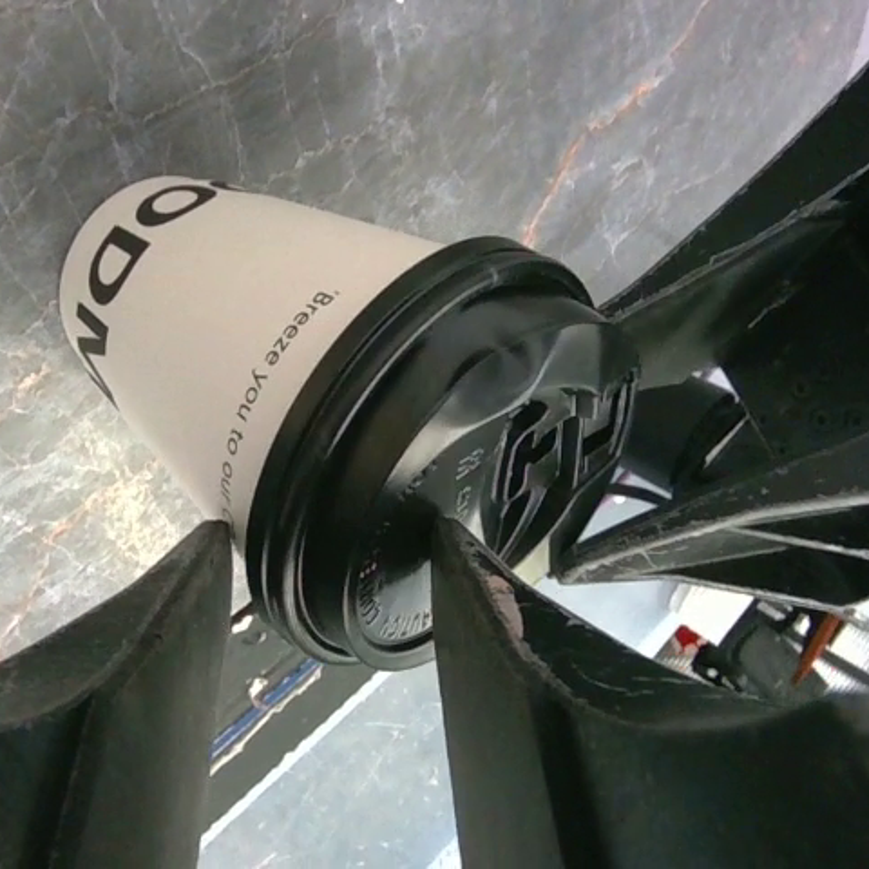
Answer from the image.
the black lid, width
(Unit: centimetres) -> 7.8
